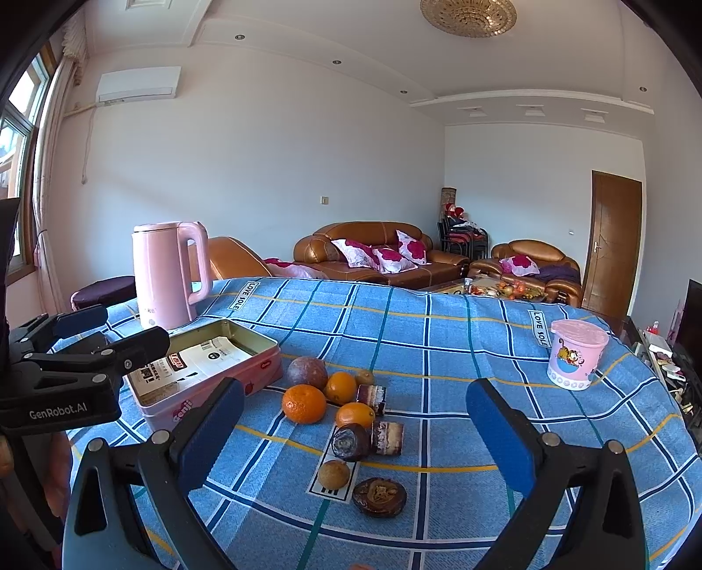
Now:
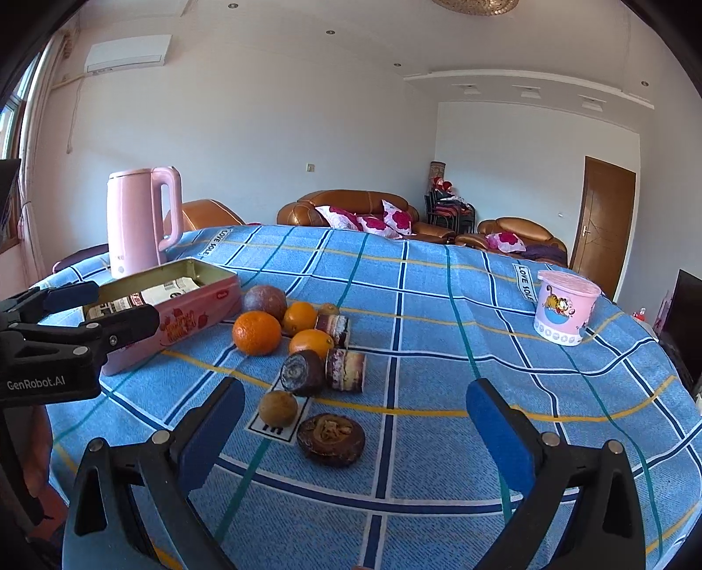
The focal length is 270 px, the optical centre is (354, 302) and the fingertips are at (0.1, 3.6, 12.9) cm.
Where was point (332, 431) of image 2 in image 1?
[382, 494]
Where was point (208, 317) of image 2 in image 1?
[254, 385]
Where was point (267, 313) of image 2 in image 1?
[313, 386]
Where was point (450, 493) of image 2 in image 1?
[471, 533]
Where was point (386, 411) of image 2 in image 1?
[421, 470]
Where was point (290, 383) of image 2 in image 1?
[341, 452]
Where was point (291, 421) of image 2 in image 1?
[345, 484]
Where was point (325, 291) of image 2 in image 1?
[357, 352]
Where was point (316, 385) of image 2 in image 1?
[364, 453]
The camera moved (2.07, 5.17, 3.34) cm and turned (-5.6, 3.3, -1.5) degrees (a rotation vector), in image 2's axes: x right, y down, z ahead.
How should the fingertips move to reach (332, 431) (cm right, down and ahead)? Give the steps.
Same point in image 1: (382, 494)
Lens distortion: too large to triangulate
Depth by eye ≈ 14.3 cm
Right of the camera ≈ -1.3 cm
Down from the camera ≈ 7.5 cm
Offset = (right, down, depth) - fingertips = (-1.3, 7.5, 14.3) - (0.1, 3.6, 12.9) = (-1.4, 3.9, 1.4) cm
Between the fingers? no
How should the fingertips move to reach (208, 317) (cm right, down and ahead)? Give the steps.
Same point in image 1: (254, 385)
Lens distortion: too large to triangulate
Depth by eye ≈ 27.4 cm
Right of the camera ≈ -16.5 cm
Down from the camera ≈ 1.7 cm
Offset = (right, down, depth) - fingertips = (-16.5, 1.7, 27.4) - (0.1, 3.6, 12.9) = (-16.6, -1.9, 14.5) cm
Between the fingers? no
